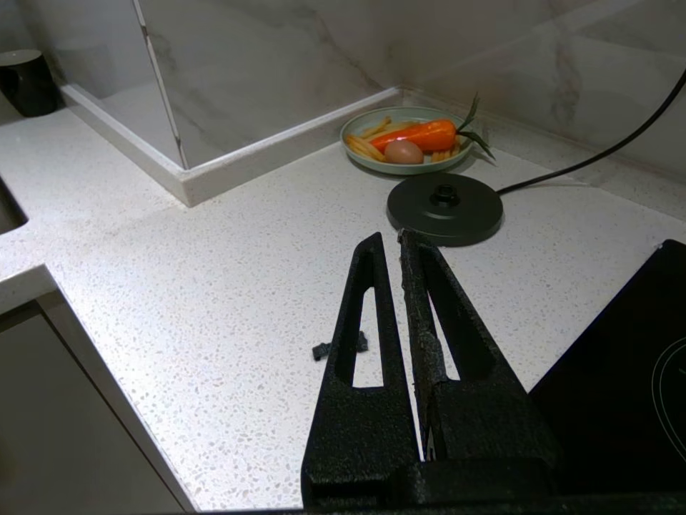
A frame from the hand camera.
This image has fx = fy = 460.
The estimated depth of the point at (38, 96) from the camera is 836 mm.
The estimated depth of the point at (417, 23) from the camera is 701 mm.
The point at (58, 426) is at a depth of 658 mm.
